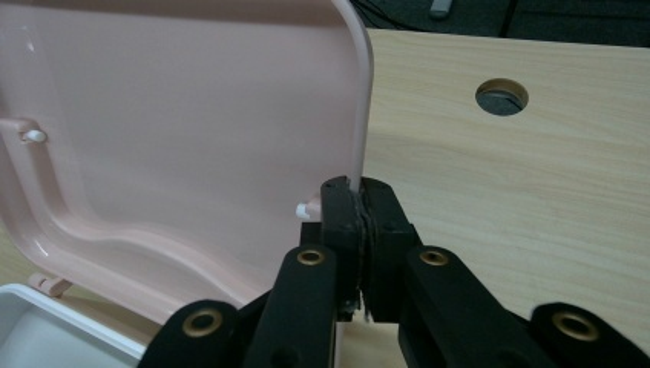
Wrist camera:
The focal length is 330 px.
far object the pink lid at pixel [169, 129] vs pixel [549, 91] ... Pixel [549, 91]
larger camera distance pixel [379, 345] or pixel [290, 177] ... Pixel [379, 345]
pixel [45, 241] range from camera ... 20.3 centimetres
pixel [213, 72] distance from viewpoint ... 14.9 centimetres
pixel [416, 103] z distance from camera ... 35.7 centimetres
